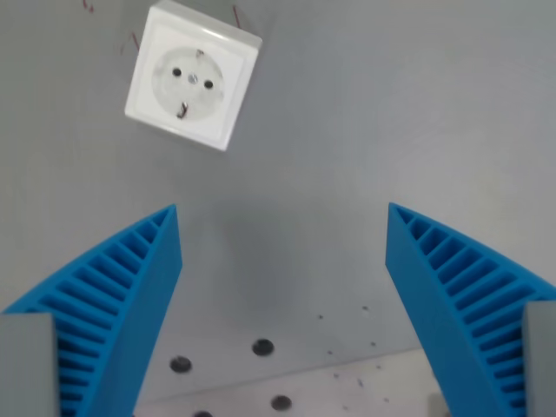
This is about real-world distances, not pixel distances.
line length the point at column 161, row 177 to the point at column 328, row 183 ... 11.7 cm
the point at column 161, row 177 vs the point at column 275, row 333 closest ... The point at column 161, row 177
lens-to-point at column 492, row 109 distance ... 34.9 cm
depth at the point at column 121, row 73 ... 33.5 cm
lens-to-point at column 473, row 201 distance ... 37.8 cm
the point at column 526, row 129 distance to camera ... 35.6 cm
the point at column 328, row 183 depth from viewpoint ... 37.0 cm
